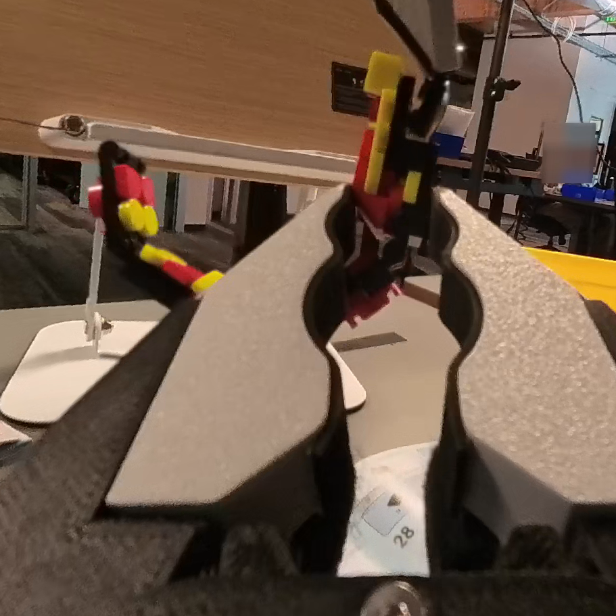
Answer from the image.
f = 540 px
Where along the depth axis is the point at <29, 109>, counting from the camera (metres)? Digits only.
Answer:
0.330
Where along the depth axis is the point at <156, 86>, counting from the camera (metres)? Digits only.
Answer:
0.357
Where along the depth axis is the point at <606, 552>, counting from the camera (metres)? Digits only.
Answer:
0.058
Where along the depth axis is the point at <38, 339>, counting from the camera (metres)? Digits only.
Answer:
0.448
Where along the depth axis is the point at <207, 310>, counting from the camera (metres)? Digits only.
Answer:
0.097
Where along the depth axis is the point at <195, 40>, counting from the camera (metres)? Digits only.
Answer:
0.365
